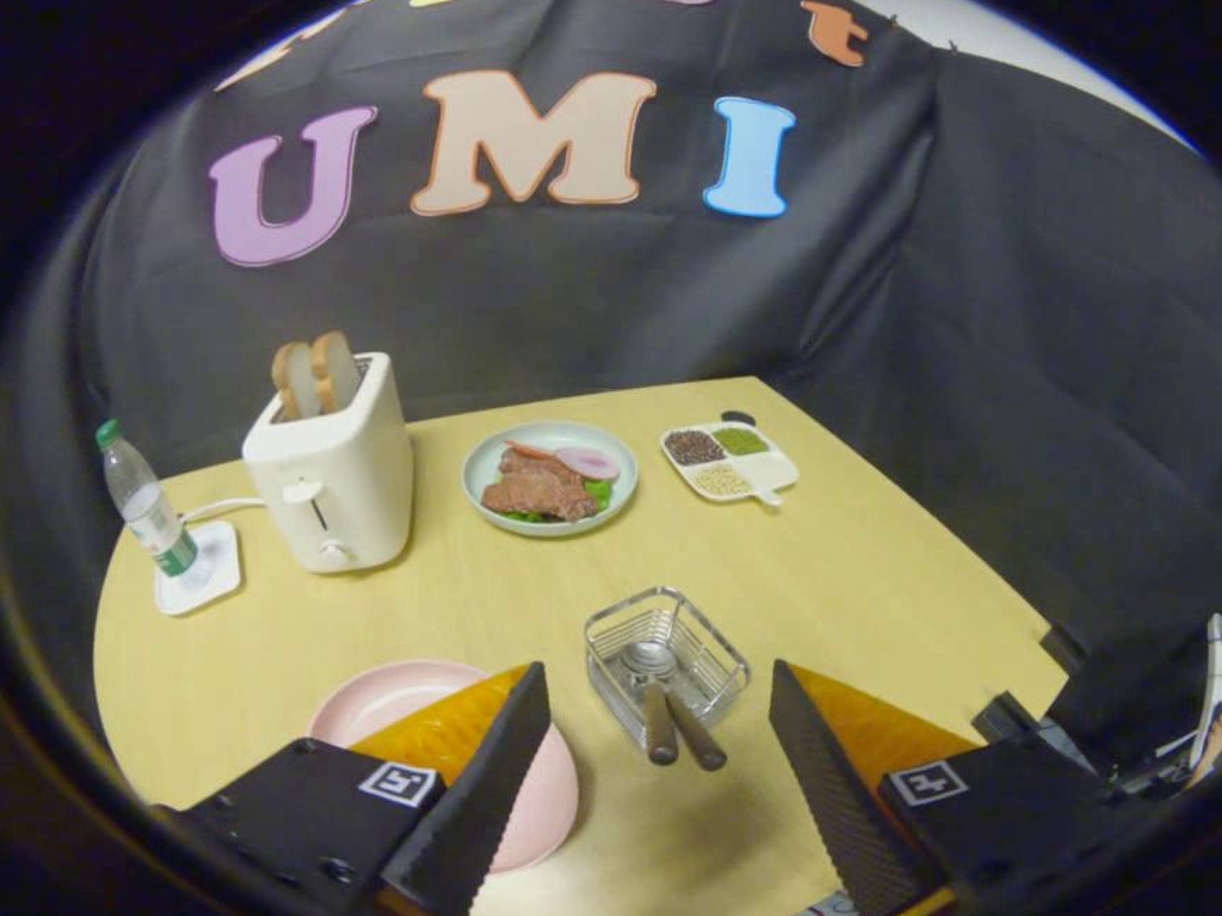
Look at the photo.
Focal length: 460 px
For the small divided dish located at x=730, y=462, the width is 17 cm.
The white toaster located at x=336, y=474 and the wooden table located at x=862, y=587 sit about 51 cm from each other.
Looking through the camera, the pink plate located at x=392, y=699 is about 27 cm away.
